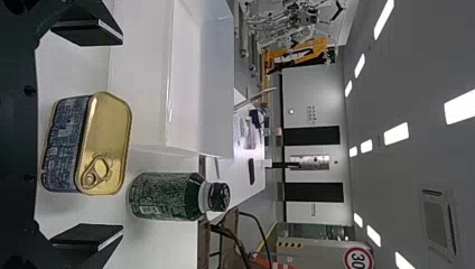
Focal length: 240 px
<question>Does the tin seen at (87, 136) fall inside the right half of the frame?</question>
<answer>No</answer>
<question>With columns numbered from the right edge, is the column shift that would bring the tin seen at (87, 136) to the centre negative or positive?</question>
<answer>Negative</answer>
